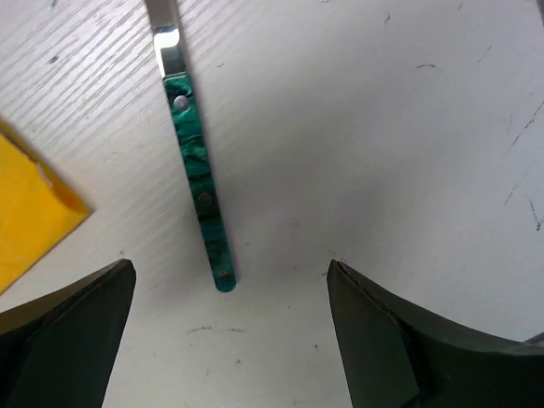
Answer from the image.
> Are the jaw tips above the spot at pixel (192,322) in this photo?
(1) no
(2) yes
2
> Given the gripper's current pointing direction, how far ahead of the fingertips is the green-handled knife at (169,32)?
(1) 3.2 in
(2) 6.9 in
1
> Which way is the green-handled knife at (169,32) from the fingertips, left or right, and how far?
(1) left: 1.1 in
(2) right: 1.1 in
1
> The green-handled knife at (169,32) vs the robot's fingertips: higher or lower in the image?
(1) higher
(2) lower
1
